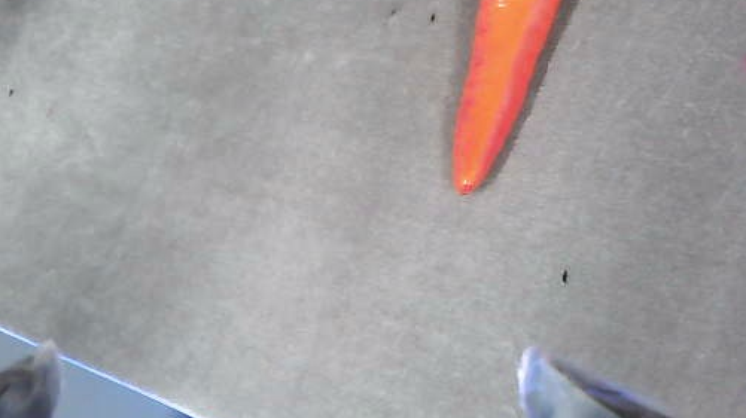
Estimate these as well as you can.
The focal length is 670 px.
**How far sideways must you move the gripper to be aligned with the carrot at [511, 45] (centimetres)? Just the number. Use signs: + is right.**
+10.7

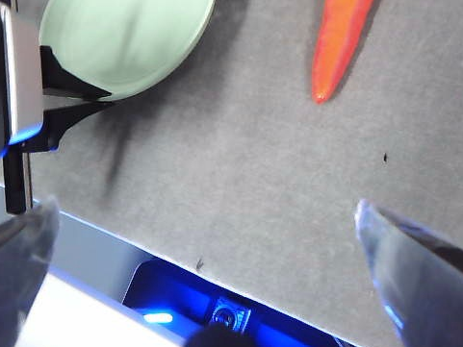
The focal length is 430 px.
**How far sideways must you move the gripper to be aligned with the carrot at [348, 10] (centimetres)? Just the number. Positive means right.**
+10.4

